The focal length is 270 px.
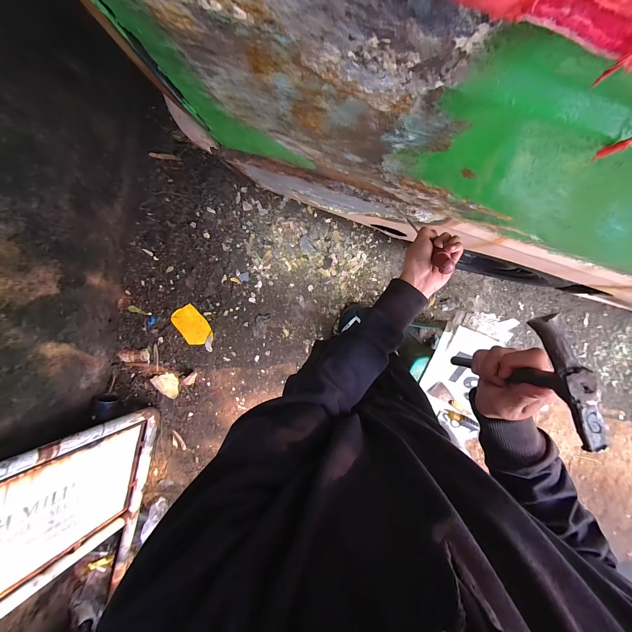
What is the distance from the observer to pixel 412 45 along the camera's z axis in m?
0.17

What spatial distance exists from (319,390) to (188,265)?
115.5 cm

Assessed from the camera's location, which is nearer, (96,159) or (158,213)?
(96,159)

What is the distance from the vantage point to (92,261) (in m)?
1.11

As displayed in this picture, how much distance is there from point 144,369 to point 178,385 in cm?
18.9

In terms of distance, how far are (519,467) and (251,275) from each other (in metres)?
1.19

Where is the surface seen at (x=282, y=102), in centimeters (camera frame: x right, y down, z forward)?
(-3.3, -21.1, 26.3)

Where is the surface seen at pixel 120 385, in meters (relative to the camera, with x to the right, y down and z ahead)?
(-1.012, 0.359, 1.375)

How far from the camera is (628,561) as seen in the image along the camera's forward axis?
1339 millimetres

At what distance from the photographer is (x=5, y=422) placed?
966 millimetres

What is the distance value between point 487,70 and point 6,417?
1565 mm

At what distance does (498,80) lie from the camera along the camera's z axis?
177 millimetres

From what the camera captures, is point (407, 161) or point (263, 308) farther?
point (263, 308)

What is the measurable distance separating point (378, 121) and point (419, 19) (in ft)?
0.29

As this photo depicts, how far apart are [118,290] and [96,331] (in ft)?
0.69

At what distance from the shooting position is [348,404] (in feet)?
1.21

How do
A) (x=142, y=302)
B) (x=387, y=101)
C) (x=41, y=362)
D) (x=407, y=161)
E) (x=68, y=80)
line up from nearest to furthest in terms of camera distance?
(x=387, y=101) < (x=407, y=161) < (x=68, y=80) < (x=41, y=362) < (x=142, y=302)

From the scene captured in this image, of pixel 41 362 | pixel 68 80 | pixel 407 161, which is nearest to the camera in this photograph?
pixel 407 161

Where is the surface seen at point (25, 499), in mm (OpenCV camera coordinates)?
(-1032, 651, 944)

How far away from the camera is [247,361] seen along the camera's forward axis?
1.35m

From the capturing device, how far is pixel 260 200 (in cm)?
124.4

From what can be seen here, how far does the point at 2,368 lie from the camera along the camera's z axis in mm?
894
